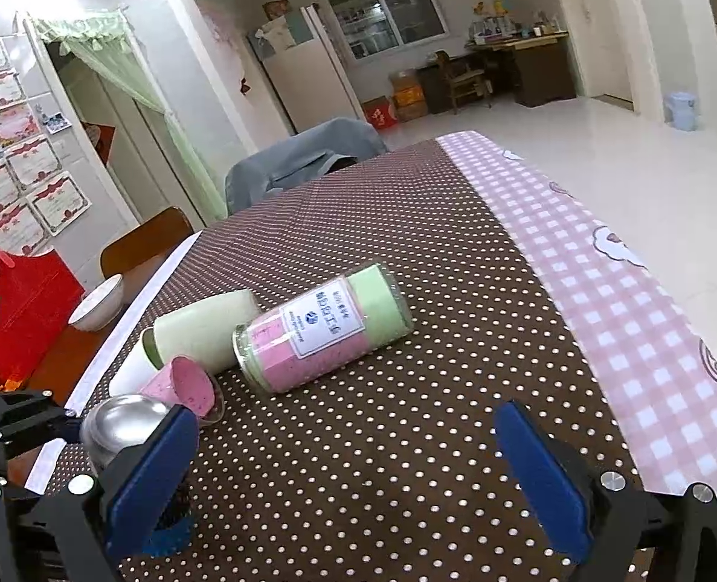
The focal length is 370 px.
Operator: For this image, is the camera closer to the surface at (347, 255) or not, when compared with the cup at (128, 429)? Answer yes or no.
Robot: No.
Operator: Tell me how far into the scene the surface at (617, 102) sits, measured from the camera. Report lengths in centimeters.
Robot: 261.4 centimeters or so.
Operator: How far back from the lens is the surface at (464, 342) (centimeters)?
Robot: Roughly 27.5 centimeters.
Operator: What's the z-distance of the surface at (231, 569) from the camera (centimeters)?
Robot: The surface at (231, 569) sits about 18.1 centimeters away.
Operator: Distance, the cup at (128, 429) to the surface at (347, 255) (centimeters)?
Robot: Around 34.4 centimeters.
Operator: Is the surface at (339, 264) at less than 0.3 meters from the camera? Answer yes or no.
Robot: No.
